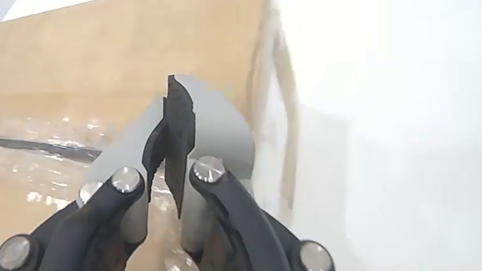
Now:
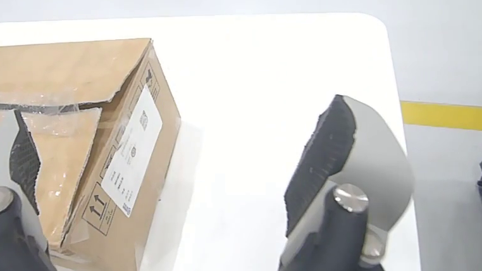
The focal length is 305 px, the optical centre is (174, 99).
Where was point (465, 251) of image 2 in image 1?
out of view
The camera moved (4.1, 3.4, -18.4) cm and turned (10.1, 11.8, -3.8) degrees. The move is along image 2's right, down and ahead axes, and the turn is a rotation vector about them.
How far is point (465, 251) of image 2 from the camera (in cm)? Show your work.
Same point in image 1: out of view, so can't triangulate
Depth: about 75.0 cm
